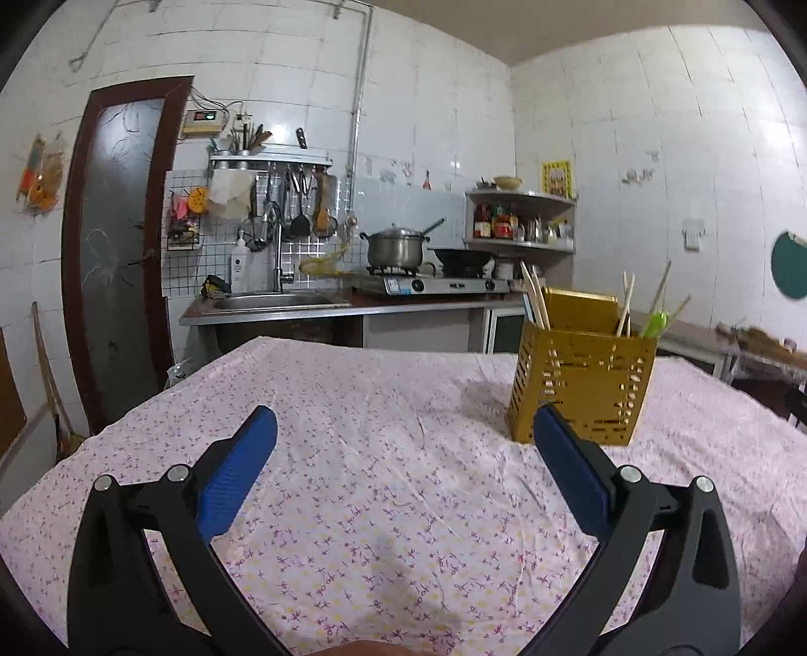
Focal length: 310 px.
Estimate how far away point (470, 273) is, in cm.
151.0
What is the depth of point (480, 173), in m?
1.94
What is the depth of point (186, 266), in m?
1.16
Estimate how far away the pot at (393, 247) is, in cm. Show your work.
Actual size ≈ 17.8 cm
Edges: (403, 227), (408, 269)
Size in pixels = √((408 - 403)² + (269 - 227)²) = 42 px
Depth = focal length · actual size / size in pixels = 310 · 17.8 / 42 = 131.4 cm
